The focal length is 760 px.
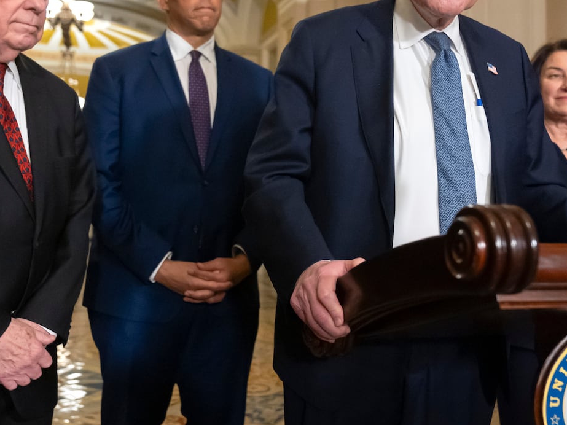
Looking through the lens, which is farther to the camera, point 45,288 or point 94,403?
point 94,403

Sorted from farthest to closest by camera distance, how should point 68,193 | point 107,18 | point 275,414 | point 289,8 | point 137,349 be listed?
point 107,18, point 289,8, point 275,414, point 137,349, point 68,193

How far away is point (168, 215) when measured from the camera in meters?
2.19

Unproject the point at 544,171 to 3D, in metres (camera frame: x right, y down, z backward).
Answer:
(0.49, -0.08, -1.43)

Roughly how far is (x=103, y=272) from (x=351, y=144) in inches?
42.8

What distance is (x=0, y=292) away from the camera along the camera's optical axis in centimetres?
155

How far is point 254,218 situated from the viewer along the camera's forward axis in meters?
1.32

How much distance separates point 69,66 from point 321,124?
19.5m

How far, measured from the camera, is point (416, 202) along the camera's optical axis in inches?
53.3

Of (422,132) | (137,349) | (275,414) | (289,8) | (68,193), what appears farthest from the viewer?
(289,8)

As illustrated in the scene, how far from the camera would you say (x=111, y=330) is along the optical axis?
7.05ft

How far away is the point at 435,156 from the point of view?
1365 millimetres

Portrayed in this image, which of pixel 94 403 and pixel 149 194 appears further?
pixel 94 403

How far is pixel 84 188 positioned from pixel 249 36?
451 inches

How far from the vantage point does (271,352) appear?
5819mm

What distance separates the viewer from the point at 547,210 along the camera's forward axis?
4.58 ft

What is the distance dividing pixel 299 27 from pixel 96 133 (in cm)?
91

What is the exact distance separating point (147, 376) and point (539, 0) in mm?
5626

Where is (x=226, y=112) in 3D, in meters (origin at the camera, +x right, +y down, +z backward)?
(-0.17, -0.30, -2.27)

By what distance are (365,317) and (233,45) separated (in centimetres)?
1242

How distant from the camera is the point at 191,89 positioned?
2.28 meters

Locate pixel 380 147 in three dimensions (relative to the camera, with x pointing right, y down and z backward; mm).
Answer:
(172, -115, -1346)

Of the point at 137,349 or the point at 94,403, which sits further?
the point at 94,403
